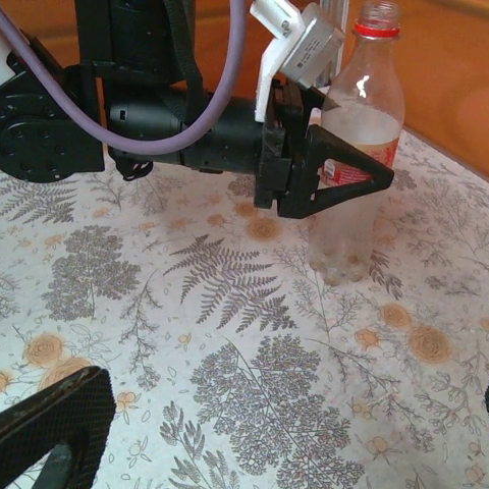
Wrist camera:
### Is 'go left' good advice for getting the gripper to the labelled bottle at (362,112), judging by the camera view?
No

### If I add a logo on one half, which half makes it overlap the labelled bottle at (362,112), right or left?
Right

